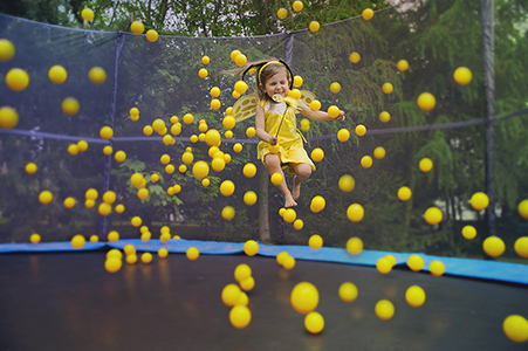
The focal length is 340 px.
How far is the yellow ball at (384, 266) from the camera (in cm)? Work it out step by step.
Opposite edges: (384, 257), (384, 274)
Physical size ≈ 9.9 cm
Size in the image = 274 - 257 = 17 px
Distance = focal length * physical size / size in the image = 340 * 9.9 / 17 = 198.0 cm
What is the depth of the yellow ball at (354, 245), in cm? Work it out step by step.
Opposite edges: (354, 236), (354, 255)
Physical size ≈ 12.3 cm
Size in the image = 255 - 236 = 19 px
Distance = focal length * physical size / size in the image = 340 * 12.3 / 19 = 220.1 cm
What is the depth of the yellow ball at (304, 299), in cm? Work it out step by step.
Opposite edges: (304, 281), (304, 313)
Physical size ≈ 15.2 cm
Size in the image = 313 - 281 = 32 px
Distance = focal length * physical size / size in the image = 340 * 15.2 / 32 = 161.5 cm
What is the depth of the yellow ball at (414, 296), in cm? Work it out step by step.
Opposite edges: (415, 285), (415, 307)
Physical size ≈ 11.7 cm
Size in the image = 307 - 285 = 22 px
Distance = focal length * physical size / size in the image = 340 * 11.7 / 22 = 180.8 cm
